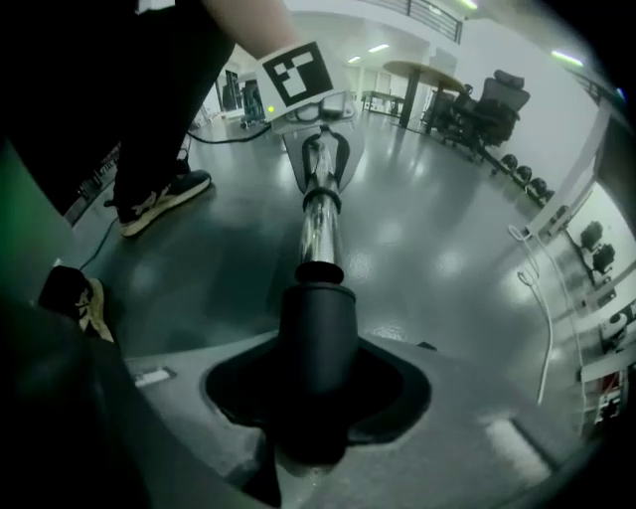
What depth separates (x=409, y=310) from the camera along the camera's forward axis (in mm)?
186

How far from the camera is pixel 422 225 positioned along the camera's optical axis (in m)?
0.287

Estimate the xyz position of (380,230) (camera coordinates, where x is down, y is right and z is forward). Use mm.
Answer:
(-46, 114, 270)

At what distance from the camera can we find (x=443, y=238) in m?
0.268

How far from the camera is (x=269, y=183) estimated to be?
1.166 ft

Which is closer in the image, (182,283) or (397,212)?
(182,283)

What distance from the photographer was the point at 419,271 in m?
0.221

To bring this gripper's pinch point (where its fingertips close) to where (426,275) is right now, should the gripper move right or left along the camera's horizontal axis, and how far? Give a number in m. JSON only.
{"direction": "right", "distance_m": 0.185}

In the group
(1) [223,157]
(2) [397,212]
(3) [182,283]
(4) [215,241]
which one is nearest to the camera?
(3) [182,283]

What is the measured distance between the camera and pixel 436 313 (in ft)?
0.597

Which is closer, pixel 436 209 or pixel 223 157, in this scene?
pixel 436 209

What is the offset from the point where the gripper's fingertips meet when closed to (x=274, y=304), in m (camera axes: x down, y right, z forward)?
(0.013, -0.053, 0.080)

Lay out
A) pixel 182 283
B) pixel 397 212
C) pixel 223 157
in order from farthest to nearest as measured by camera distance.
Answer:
pixel 223 157, pixel 397 212, pixel 182 283

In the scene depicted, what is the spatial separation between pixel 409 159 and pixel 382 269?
2.065 feet

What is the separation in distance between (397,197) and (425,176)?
0.859 feet

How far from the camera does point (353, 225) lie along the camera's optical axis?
274 millimetres

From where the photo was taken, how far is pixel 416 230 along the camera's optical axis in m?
0.276

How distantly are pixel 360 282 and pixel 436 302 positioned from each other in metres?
0.129

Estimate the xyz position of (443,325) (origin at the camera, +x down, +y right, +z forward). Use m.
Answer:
(0.105, 0.183, 0.171)

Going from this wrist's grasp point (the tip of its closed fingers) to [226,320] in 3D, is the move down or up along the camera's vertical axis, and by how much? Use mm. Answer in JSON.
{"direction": "down", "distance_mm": 35}

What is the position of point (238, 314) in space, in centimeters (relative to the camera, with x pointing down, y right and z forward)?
(8.0, -10.8, 17.6)

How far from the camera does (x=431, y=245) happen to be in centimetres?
25.6

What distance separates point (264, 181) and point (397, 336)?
0.437m

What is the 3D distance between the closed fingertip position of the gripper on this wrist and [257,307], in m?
0.109

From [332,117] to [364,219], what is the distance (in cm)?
18.6

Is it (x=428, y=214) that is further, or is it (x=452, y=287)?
(x=428, y=214)

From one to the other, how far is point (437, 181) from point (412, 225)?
0.352 meters
